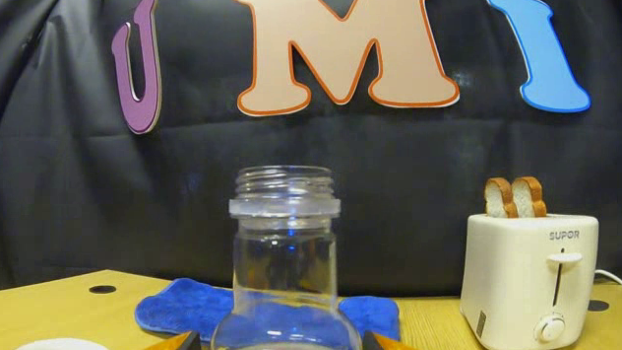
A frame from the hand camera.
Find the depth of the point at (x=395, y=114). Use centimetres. 45 cm
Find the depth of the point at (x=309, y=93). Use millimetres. 469 mm
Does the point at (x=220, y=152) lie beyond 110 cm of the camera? No
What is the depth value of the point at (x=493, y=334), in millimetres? 224 mm
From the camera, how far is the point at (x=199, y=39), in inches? 19 in
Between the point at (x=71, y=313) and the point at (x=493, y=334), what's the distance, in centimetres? 57 cm
